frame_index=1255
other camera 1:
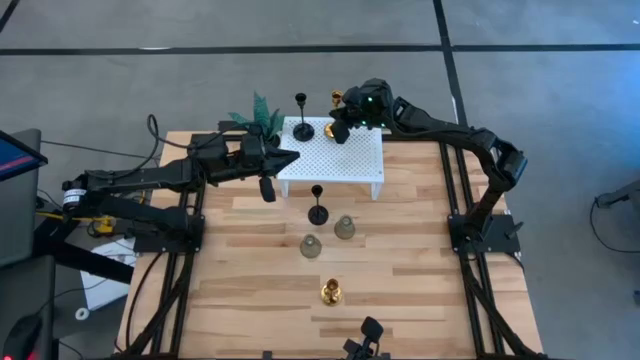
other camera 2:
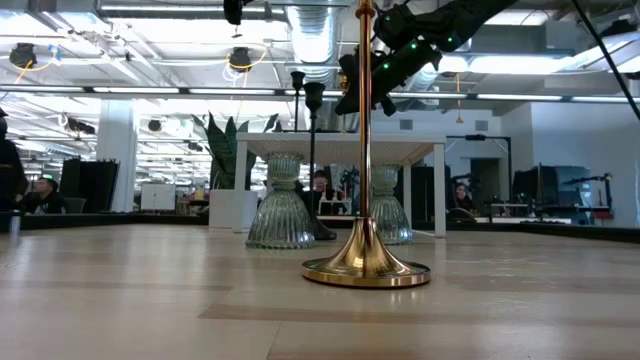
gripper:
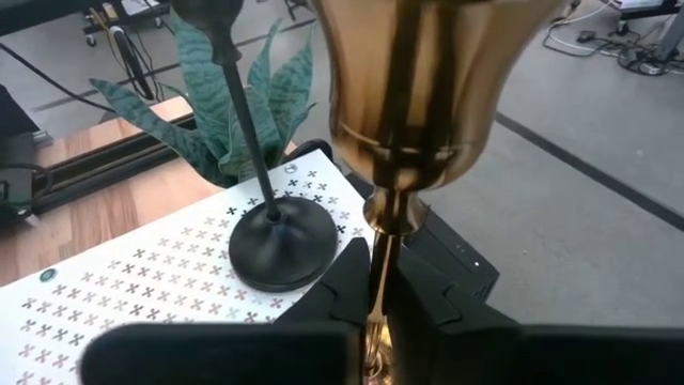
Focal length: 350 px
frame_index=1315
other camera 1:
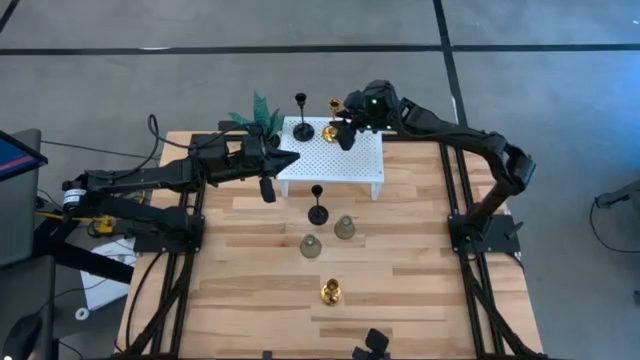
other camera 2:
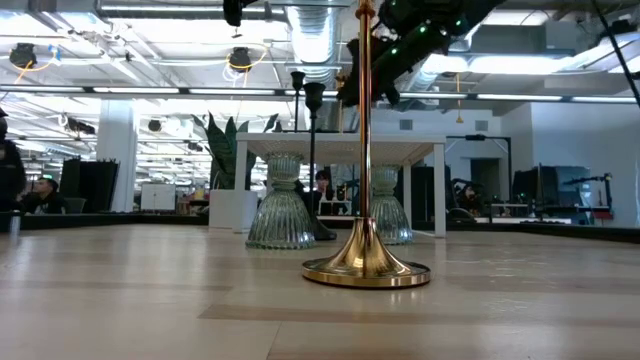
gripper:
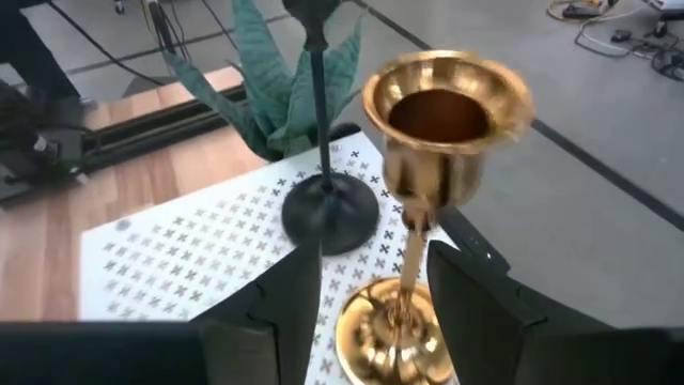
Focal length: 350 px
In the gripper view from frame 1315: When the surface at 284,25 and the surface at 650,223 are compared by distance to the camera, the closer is the surface at 650,223.
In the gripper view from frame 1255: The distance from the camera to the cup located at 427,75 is 0.062 m.
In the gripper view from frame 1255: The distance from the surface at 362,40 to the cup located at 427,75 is 0.013 m.
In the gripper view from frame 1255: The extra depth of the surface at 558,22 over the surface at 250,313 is 2.395 m.
